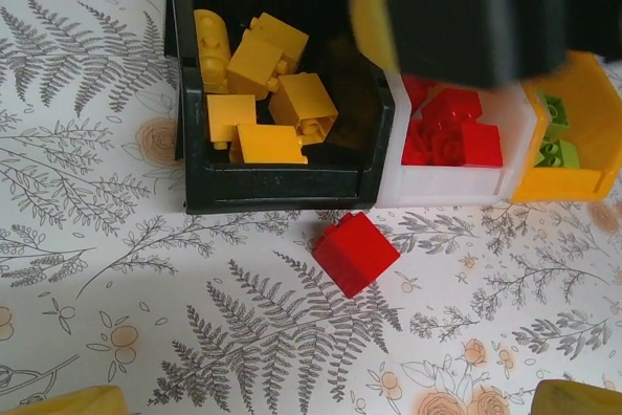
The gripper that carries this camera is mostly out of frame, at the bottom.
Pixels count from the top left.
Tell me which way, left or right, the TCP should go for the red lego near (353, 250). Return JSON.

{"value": "right"}

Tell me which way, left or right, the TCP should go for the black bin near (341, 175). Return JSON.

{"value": "right"}

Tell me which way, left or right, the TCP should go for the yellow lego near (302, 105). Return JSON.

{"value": "left"}

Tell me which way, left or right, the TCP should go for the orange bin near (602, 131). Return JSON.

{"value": "right"}

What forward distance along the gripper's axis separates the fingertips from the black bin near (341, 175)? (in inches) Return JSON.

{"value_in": 6.9}

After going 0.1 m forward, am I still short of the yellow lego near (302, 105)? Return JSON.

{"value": true}

